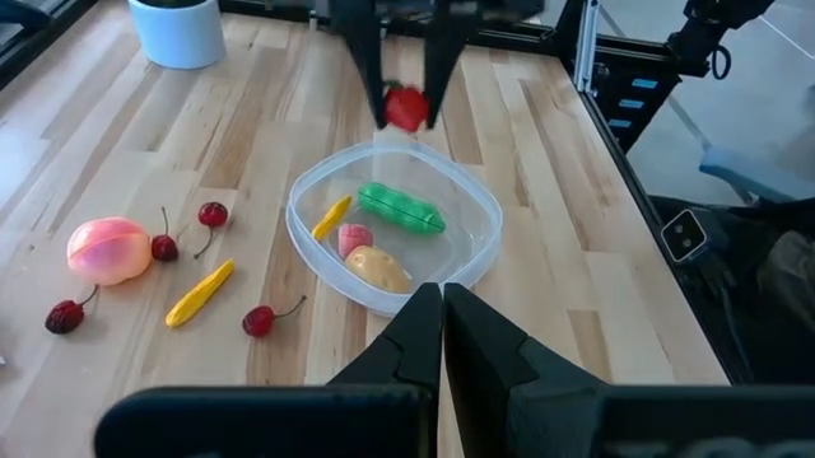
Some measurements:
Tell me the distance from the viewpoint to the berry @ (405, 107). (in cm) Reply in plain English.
The image puts the berry @ (405, 107) at a depth of 26.2 cm.
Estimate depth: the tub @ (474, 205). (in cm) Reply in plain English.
The camera is separated from the tub @ (474, 205) by 44.7 cm.
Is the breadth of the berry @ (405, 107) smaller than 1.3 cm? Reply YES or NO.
NO.
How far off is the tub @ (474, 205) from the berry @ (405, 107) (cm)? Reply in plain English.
Going straight from the berry @ (405, 107) to the tub @ (474, 205) covers 20.4 cm.
